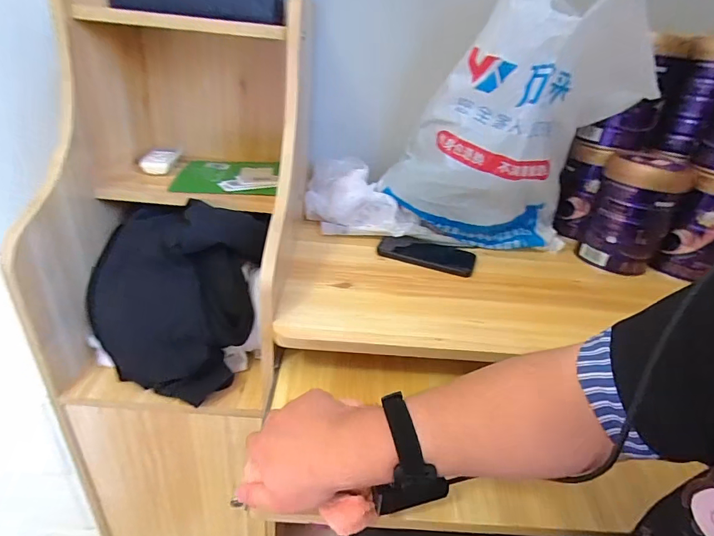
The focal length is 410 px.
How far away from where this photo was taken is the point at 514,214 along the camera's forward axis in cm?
75.3

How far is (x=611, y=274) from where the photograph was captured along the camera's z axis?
0.738m

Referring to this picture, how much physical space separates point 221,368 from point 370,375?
235mm

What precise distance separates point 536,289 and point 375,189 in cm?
34.5

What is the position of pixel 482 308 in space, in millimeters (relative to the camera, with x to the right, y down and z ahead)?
(185, 60, 607)

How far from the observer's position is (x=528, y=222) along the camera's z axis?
79.7 cm

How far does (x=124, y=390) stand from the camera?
0.624 metres

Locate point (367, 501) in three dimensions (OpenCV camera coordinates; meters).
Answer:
(0.010, 0.224, 0.393)

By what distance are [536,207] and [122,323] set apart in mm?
727

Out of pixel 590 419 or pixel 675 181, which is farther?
pixel 675 181

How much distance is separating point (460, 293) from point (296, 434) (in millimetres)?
355

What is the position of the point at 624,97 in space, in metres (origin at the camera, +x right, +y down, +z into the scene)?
(0.489, -0.312, 0.751)

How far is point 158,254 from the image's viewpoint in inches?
22.40

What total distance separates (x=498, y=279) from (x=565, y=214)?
29.5 centimetres

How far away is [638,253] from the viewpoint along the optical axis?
0.715 metres

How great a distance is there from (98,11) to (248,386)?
57.9 cm

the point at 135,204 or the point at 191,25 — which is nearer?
the point at 191,25

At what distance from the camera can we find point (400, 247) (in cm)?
77.6

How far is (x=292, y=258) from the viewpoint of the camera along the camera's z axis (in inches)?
26.98

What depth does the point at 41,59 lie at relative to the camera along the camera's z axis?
91.8 centimetres

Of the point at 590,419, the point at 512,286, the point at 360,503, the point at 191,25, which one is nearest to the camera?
the point at 590,419

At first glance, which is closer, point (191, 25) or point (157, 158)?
point (191, 25)

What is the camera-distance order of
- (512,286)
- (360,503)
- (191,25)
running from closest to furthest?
(360,503) → (191,25) → (512,286)
